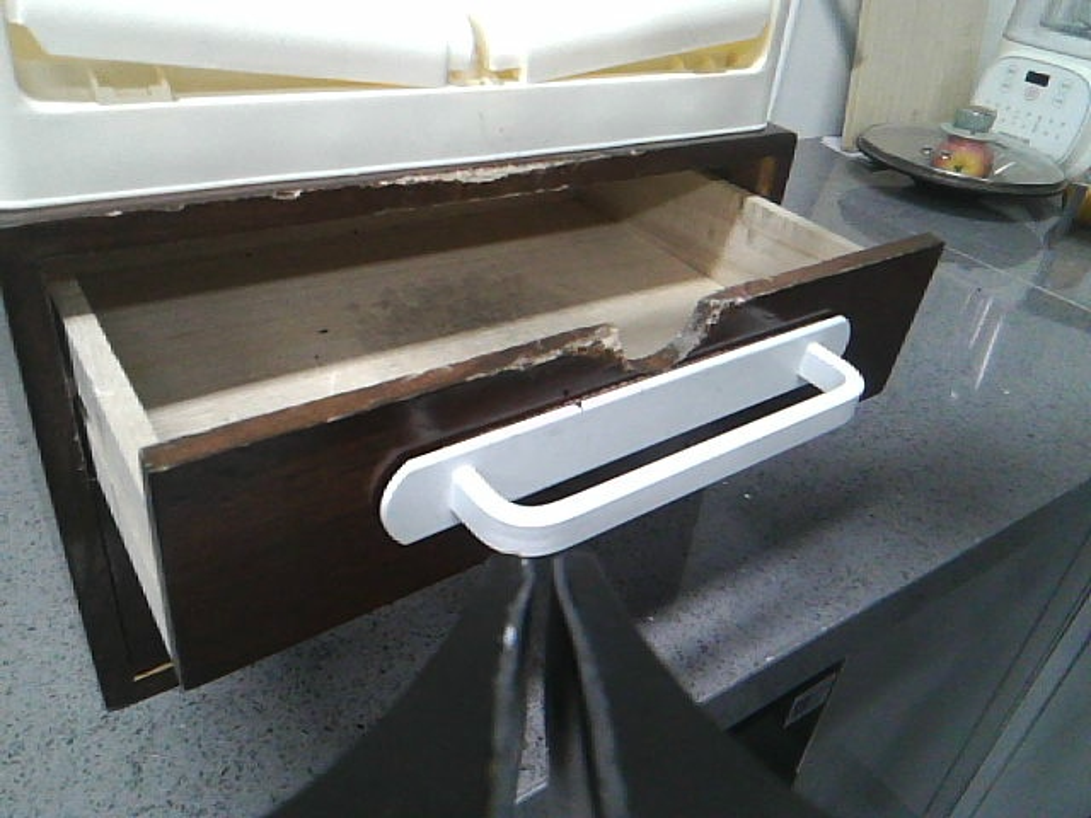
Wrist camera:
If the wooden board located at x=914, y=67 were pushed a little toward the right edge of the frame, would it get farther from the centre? yes
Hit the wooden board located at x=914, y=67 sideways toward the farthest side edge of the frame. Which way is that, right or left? left
